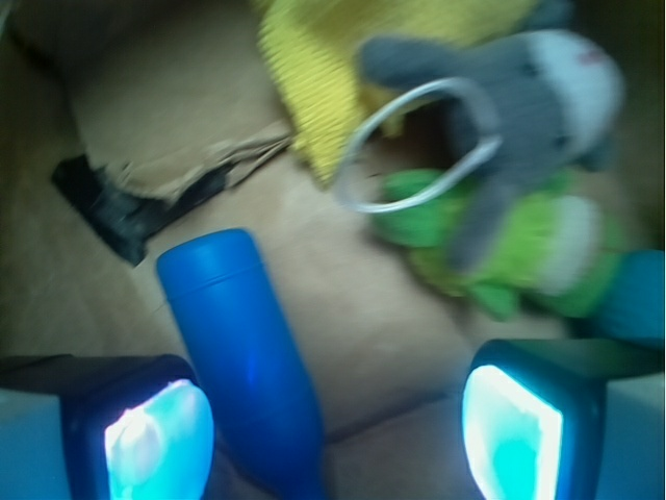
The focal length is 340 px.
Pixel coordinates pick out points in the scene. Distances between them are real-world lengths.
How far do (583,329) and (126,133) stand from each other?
0.18 m

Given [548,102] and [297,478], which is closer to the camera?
[548,102]

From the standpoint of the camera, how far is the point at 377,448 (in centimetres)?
11.9

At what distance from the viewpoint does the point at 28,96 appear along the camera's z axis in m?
0.12

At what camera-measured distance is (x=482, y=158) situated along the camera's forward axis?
0.257ft

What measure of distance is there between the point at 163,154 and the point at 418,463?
0.15 metres

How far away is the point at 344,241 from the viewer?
127 mm

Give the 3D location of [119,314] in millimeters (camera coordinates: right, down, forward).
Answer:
(-73, 22, 124)

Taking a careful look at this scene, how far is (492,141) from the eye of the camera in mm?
77

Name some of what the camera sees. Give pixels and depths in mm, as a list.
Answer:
- bottle [246,354]: 101 mm

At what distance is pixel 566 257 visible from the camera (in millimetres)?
94

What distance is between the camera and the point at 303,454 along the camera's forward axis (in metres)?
0.10

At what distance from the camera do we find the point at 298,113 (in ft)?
0.35

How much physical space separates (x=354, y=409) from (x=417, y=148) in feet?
0.32

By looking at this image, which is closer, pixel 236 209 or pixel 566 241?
pixel 566 241

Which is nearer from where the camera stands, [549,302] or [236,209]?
[549,302]

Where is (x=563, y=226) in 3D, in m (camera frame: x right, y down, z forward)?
(0.070, -0.008, 0.093)
